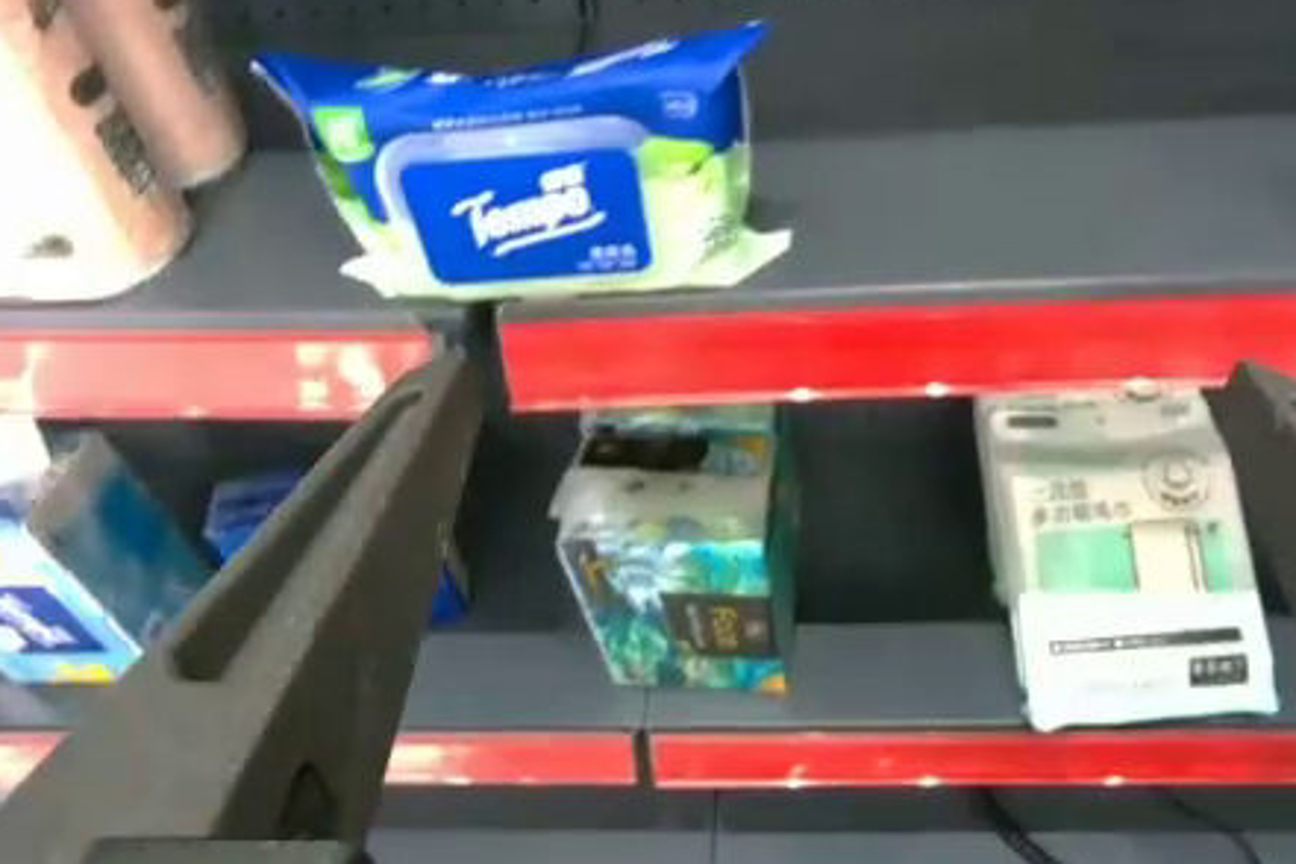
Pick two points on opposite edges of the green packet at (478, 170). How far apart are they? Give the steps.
Physical span ≈ 18.7 cm
Edges: (322, 180), (750, 154)
Apparent span = √((750 - 322)² + (180 - 154)²) = 429 px
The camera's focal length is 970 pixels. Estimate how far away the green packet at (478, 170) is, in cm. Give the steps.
Distance = focal length · physical span / apparent span = 970 · 18.7 / 429 = 42.3 cm
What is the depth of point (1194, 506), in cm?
72.3
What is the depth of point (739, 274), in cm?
43.2
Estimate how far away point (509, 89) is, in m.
0.38
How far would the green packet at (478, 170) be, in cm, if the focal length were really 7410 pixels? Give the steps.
Distance = focal length · physical span / apparent span = 7410 · 18.7 / 429 = 323.0 cm
